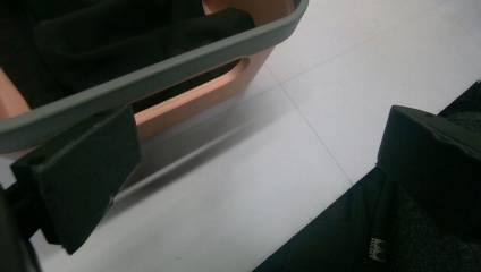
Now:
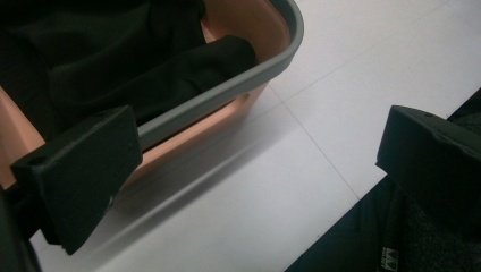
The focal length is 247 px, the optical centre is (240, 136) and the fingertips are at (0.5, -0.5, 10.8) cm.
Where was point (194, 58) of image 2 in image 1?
[193, 26]
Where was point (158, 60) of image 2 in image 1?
[154, 26]
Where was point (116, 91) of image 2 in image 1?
[109, 47]
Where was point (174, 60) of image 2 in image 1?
[171, 27]
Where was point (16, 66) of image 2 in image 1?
out of view
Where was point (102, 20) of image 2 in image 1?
out of view
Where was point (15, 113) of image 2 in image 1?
out of view
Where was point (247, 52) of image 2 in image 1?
[247, 24]
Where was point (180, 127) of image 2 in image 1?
[177, 81]
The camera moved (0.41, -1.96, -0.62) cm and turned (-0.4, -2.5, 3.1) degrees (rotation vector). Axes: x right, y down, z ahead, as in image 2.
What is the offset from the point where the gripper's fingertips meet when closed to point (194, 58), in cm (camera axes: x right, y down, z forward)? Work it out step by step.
Match in image 1: (193, 26)
Lens distortion: small
Corrected for the turn = (193, 26) rotated by (0.4, 2.5, -3.1) degrees = (198, 27)
Disparity in y = 27 - 58 = -31 px
Pixels from centre = 27 - 136 = -109 px
Depth = (focal length × move down - pixels from centre × move ahead) / disparity = (247 × (-1.96) - (-109) × (-0.62)) / (-31) = (-484.12 - 67.58) / (-31) = -551.7 / (-31) = 17.8 cm
Right of the camera = (x - centre x) × depth / focal length = (194 - 240) × 17.8 / 247 = -3.3 cm
Down from the camera = (y - centre y) × depth / focal length = (58 - 136) × 17.8 / 247 = -5.6 cm
From the fingertips = (right, down, depth) - fingertips = (-3.3, -5.6, 17.8) - (0.5, -0.5, 10.8) = (-3.8, -5.1, 7.0) cm
If I closed now, would that point be between the fingertips? no
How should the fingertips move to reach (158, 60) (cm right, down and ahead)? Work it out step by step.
Match in image 1: (154, 26)
Lens distortion: small
Corrected for the turn = (154, 26) rotated by (0.4, 2.5, -3.1) degrees = (160, 30)
Disparity in y = 30 - 60 = -30 px
Pixels from centre = 30 - 136 = -106 px
Depth = (focal length × move down - pixels from centre × move ahead) / disparity = (247 × (-1.96) - (-106) × (-0.62)) / (-30) = (-484.12 - 65.72) / (-30) = -549.84 / (-30) = 18.3 cm
Right of the camera = (x - centre x) × depth / focal length = (158 - 240) × 18.3 / 247 = -6.1 cm
Down from the camera = (y - centre y) × depth / focal length = (60 - 136) × 18.3 / 247 = -5.6 cm
From the fingertips = (right, down, depth) - fingertips = (-6.1, -5.6, 18.3) - (0.5, -0.5, 10.8) = (-6.6, -5.1, 7.5) cm
If I closed now, would that point be between the fingertips? no
